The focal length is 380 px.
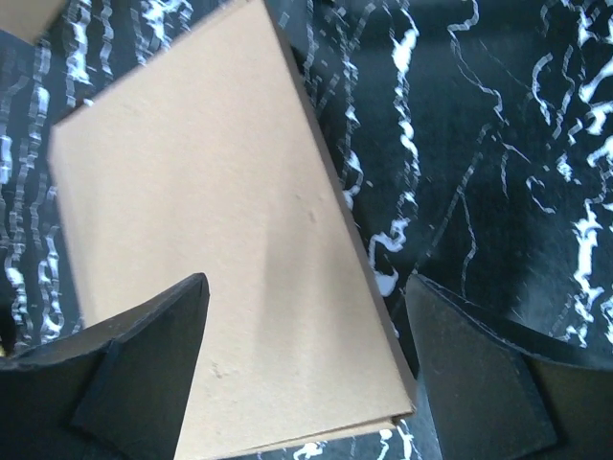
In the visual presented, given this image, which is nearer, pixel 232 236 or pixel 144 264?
pixel 232 236

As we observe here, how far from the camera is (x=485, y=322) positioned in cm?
9.4

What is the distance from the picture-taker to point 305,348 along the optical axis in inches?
7.86

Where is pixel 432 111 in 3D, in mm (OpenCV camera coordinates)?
(79, -79, 243)

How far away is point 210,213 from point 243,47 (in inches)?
4.03

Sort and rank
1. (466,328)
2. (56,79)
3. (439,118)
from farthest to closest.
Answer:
(56,79)
(439,118)
(466,328)

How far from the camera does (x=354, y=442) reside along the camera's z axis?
0.829 feet

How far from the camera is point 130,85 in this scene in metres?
0.257

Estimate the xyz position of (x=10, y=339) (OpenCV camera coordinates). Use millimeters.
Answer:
(-318, 112, 393)

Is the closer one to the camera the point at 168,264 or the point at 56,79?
the point at 168,264

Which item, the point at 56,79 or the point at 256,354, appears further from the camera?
the point at 56,79

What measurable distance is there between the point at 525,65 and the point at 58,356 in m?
0.265

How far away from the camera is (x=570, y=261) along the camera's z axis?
0.211m

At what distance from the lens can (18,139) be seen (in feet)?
1.318

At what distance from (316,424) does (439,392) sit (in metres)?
0.104

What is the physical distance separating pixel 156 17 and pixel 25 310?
321mm

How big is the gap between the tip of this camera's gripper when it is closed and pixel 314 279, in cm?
5.1

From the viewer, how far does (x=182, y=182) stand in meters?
0.237

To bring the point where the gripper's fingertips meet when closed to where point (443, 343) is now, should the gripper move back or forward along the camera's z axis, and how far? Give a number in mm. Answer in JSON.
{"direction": "back", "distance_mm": 41}

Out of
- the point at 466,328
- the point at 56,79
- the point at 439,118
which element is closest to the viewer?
the point at 466,328

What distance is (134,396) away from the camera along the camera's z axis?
8.7cm

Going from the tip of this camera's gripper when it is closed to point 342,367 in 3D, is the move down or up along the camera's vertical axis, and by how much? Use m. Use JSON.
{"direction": "down", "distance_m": 0.049}

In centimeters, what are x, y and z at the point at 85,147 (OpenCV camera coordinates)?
(-16.3, -6.3, 27.0)

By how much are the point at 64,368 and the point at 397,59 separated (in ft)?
0.842

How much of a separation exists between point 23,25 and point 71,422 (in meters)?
0.469

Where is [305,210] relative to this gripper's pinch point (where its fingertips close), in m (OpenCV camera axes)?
(-0.001, -0.032, 0.056)

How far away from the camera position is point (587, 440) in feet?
0.186
